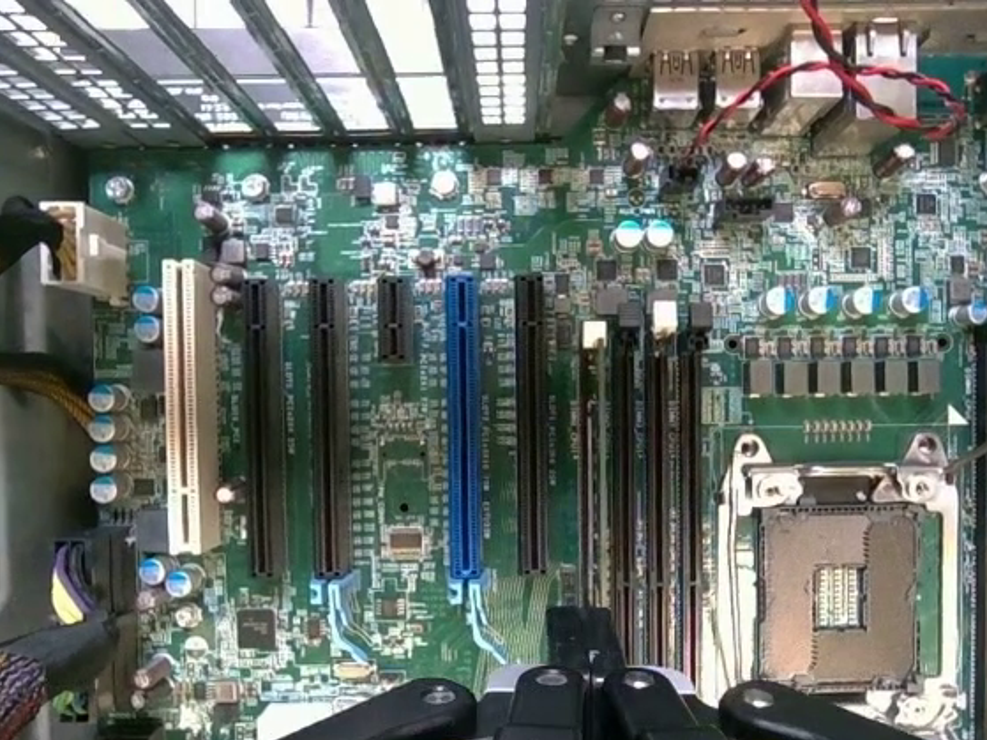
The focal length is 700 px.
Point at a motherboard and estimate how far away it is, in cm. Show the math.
Location: (426, 396)
Edge pixels: (99, 443), (971, 410)
Size in the image = √((971 − 99)² + (443 − 410)²) = 873 px
Actual size ≈ 27.0 cm
Depth = focal length × actual size ÷ size in the image = 700 × 27.0 ÷ 873 = 21.6 cm
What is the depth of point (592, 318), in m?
0.216
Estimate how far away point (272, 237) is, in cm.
21.4
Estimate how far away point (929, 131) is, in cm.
20.8
